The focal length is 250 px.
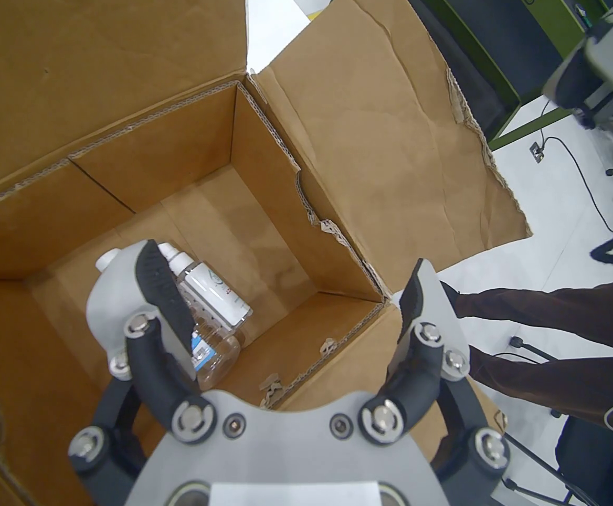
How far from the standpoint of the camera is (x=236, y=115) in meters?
0.245

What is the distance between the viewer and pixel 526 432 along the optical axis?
1288 mm

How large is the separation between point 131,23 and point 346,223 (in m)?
0.197

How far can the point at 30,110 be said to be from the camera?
124 mm

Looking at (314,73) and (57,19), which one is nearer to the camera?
(57,19)

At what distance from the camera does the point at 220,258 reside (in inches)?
13.11

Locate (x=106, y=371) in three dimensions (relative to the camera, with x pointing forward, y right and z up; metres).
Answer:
(0.275, -0.239, -0.142)

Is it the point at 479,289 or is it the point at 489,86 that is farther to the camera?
the point at 479,289

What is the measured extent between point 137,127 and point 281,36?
360 millimetres

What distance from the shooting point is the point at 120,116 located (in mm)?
170

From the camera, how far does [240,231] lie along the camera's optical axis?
1.133ft

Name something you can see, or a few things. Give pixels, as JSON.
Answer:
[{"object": "clear bottles", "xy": [214, 297]}]

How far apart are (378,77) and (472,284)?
1.424m

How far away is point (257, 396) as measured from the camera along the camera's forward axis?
0.671 ft

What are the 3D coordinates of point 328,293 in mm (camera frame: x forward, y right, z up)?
(337, 29, -53)

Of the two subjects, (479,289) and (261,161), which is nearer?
(261,161)

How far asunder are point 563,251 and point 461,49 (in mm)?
1447

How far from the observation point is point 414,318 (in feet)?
0.300
